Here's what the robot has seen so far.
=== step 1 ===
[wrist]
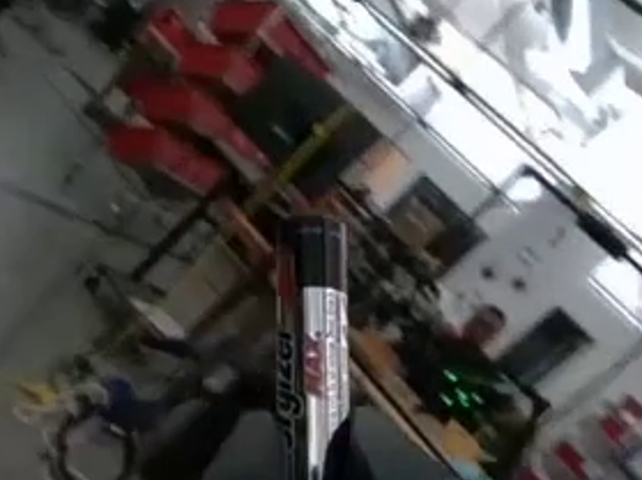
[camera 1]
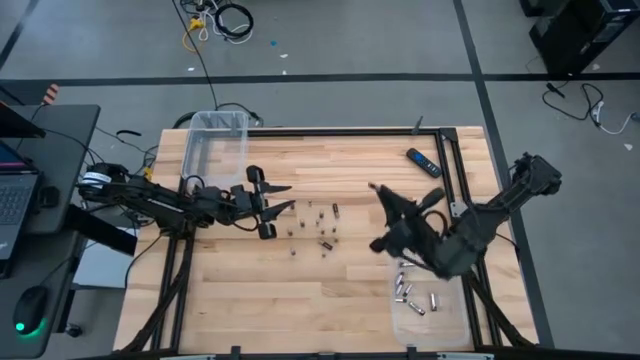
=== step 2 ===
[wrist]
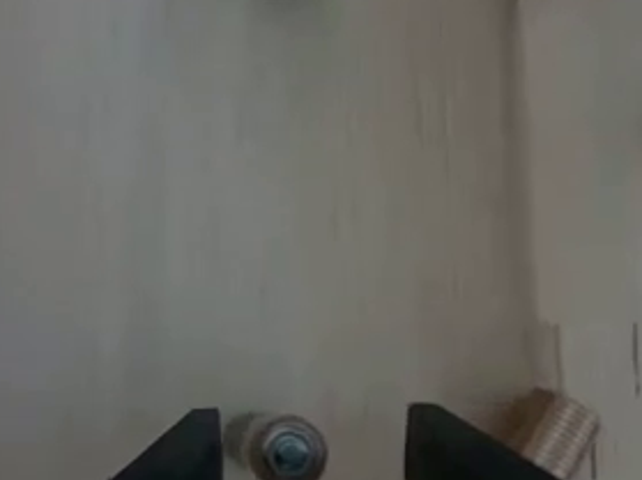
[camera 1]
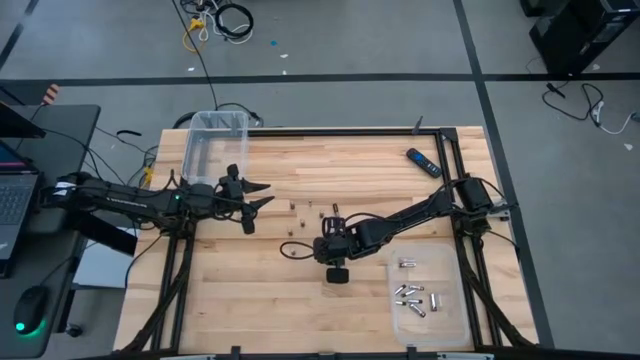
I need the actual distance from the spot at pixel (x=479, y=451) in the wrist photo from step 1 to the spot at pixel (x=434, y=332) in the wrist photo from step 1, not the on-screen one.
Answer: 0.53 m
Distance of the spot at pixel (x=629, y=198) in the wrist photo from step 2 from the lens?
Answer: 0.16 m
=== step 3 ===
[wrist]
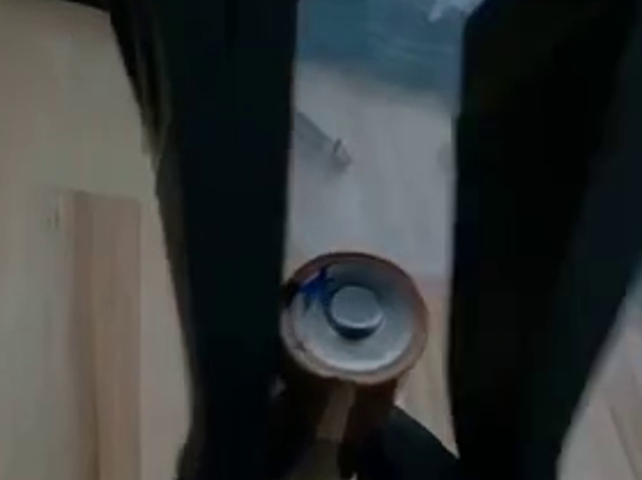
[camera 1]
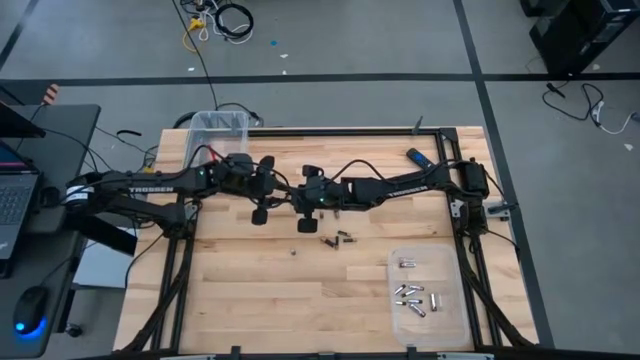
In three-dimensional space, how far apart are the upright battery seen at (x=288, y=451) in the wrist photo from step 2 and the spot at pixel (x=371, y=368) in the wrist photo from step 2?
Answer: 0.05 m
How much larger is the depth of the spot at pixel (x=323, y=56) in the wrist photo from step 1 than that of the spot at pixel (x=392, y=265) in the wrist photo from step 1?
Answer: 0.52 m
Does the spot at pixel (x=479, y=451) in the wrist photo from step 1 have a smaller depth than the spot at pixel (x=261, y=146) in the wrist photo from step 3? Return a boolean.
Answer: False
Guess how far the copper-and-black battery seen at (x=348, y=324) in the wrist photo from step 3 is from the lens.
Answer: 0.08 m
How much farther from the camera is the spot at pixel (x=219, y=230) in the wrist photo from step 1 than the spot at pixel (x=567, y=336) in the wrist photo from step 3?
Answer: 3.43 m
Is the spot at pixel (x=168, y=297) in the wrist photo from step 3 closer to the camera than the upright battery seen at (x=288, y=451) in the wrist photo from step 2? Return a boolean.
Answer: False
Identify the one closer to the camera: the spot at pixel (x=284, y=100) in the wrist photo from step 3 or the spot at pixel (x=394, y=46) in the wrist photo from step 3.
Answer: The spot at pixel (x=284, y=100) in the wrist photo from step 3
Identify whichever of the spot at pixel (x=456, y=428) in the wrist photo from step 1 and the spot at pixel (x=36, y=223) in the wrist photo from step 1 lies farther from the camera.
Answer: The spot at pixel (x=36, y=223) in the wrist photo from step 1
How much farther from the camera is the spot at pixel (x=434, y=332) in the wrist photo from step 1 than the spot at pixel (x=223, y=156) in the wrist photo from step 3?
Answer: 3.19 m
